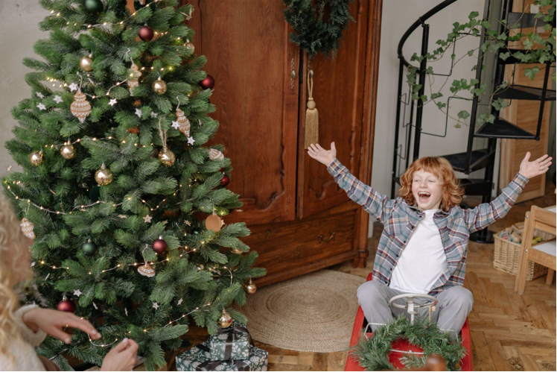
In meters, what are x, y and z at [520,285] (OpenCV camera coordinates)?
(1.45, 0.60, 3.04)

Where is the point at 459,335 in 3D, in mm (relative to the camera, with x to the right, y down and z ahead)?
(733, 605, 2049)

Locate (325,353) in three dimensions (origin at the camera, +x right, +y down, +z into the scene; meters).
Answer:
(0.23, 0.81, 2.44)

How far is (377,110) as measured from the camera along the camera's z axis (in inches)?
154

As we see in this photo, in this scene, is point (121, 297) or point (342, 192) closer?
point (121, 297)

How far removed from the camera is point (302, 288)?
3.08m

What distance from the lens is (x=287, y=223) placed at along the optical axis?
2934mm

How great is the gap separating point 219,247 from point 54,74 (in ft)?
3.06

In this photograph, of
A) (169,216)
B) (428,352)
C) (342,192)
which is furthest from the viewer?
(342,192)

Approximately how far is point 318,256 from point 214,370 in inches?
47.6

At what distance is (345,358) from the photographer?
2.39 m

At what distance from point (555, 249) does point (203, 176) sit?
215cm

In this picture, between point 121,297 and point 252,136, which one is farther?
point 252,136

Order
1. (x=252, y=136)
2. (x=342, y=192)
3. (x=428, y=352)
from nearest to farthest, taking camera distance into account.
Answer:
(x=428, y=352) → (x=252, y=136) → (x=342, y=192)

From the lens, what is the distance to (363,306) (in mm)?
2148

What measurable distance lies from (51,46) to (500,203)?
1.94 m

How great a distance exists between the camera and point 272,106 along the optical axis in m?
2.60

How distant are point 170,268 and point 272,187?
920 millimetres

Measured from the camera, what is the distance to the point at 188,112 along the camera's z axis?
6.50 feet

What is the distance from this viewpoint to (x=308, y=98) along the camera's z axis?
267 centimetres

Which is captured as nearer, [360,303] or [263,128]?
[360,303]

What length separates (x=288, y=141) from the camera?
2688 millimetres

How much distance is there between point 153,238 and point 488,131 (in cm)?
242
